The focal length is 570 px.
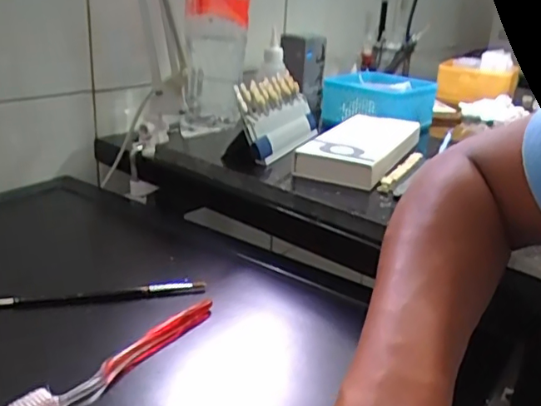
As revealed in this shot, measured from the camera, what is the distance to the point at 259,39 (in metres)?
0.818

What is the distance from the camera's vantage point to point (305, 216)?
0.551m

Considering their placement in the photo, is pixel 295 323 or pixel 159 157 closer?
pixel 295 323

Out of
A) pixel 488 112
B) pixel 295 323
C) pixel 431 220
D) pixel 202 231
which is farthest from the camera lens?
pixel 488 112

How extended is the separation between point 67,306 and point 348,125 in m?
0.405

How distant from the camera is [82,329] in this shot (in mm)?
505

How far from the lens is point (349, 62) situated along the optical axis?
0.992m

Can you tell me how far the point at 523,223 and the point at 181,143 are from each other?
19.81 inches

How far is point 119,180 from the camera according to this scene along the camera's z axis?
735 millimetres

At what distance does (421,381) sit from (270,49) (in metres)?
0.638

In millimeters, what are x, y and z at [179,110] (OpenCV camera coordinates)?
(-114, -116, 709)

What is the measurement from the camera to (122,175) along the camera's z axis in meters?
0.735

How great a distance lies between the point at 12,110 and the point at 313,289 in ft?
1.338

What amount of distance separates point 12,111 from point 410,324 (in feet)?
1.761

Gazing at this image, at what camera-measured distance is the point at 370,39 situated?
1.060 metres

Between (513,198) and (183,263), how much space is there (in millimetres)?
317

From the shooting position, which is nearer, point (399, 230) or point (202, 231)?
point (399, 230)

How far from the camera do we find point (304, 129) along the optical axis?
729mm

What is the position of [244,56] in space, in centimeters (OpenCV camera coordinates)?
(-3.6, -20.3, 78.5)

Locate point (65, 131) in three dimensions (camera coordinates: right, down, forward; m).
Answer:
(-0.272, -0.096, 0.753)

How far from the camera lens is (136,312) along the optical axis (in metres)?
0.502

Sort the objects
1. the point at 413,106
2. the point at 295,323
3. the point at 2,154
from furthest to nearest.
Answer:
the point at 413,106 → the point at 2,154 → the point at 295,323

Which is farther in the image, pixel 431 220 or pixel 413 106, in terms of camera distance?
pixel 413 106
